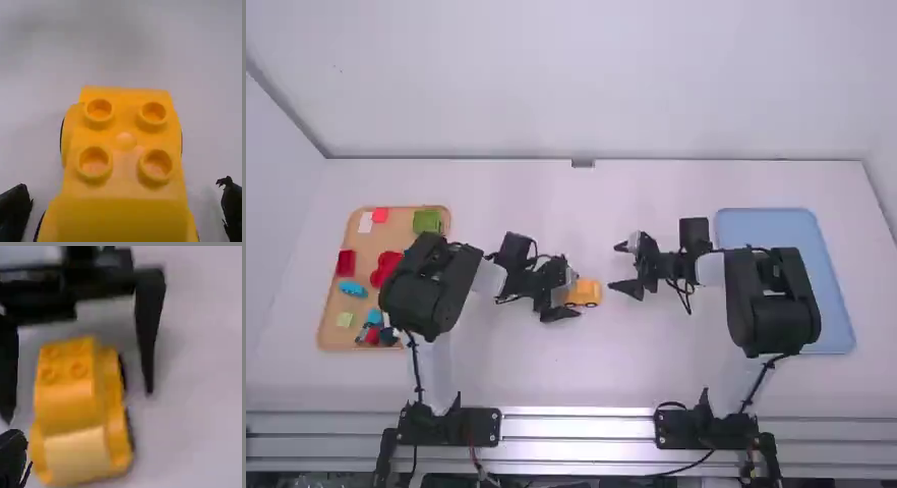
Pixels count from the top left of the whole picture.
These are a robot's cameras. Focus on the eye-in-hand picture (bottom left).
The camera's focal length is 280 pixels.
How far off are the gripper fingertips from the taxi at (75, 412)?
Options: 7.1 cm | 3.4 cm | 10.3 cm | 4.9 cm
7.1 cm
